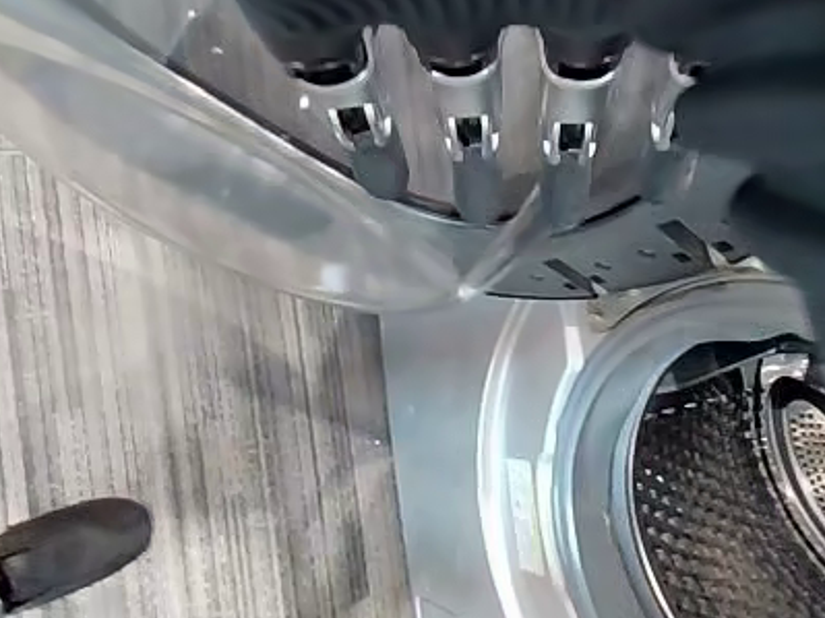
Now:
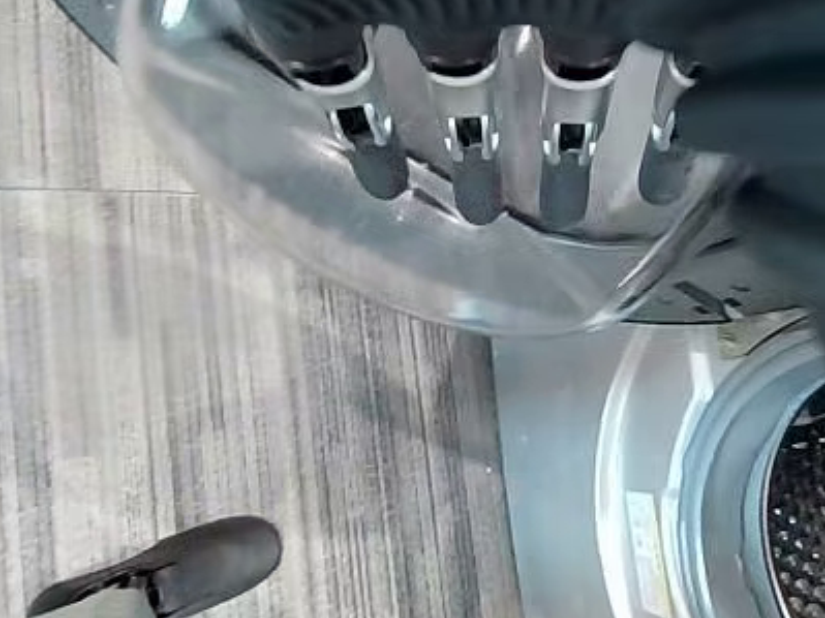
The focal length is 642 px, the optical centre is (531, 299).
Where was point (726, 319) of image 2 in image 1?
[593, 295]
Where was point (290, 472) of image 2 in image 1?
[159, 450]
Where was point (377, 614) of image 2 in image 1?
[258, 591]
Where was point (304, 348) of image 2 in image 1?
[174, 320]
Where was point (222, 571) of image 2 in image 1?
[83, 555]
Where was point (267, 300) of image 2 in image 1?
[131, 269]
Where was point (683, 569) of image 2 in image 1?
[555, 529]
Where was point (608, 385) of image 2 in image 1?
[490, 358]
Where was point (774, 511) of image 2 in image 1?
[643, 472]
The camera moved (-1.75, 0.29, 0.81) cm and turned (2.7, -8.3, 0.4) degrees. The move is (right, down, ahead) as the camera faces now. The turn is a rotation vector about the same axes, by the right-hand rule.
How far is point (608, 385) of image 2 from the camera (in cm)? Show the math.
In image 1: (490, 358)
Lens distortion: small
With the camera's turn undone = (490, 358) rotated by (-2.7, 8.3, -0.4) degrees = (584, 389)
Disparity in x = 584 - 608 = -24 px
Pixels from centre = 584 - 531 = 53 px
Depth = (focal length * move right - pixels from centre * move ahead) / disparity = (642 * (-1.75) - 53 * 0.81) / (-24) = (-1123.5 - 42.93) / (-24) = -1166.43 / (-24) = 48.6 cm
